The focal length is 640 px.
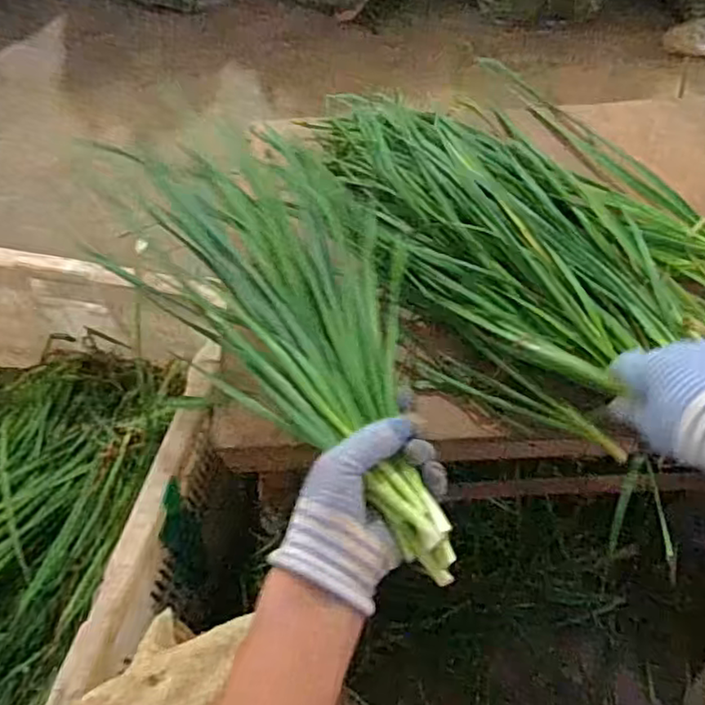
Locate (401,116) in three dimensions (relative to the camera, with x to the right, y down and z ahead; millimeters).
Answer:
(56, -267, 719)

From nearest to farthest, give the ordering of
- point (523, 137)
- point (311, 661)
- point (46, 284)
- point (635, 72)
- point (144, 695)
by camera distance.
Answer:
point (311, 661) < point (144, 695) < point (523, 137) < point (46, 284) < point (635, 72)

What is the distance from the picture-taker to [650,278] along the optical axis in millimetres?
561

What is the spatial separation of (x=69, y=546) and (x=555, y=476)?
0.569 meters

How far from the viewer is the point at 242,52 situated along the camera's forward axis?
5.045ft

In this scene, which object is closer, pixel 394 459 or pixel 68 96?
pixel 394 459

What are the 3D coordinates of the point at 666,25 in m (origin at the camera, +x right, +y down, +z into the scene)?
(0.682, -0.709, 1.332)

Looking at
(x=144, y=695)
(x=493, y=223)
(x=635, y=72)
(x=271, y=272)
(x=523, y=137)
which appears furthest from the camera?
(x=635, y=72)

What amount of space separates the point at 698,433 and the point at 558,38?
125.5cm

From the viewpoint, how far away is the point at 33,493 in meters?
0.778

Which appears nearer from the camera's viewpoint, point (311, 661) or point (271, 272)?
point (311, 661)

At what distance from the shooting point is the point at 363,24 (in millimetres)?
1487

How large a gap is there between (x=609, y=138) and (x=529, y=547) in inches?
20.39

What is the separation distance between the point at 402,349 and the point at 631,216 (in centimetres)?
26.0

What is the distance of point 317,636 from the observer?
379 mm

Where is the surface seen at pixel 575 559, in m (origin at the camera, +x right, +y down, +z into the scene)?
(0.288, 0.266, 0.817)

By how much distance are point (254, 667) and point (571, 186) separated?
20.45 inches

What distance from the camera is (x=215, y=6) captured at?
1519 millimetres

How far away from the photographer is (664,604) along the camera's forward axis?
2.727ft

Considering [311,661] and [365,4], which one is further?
[365,4]

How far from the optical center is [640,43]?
135.8 cm

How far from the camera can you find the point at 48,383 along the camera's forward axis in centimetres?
88.5

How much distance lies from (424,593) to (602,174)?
56.6 cm
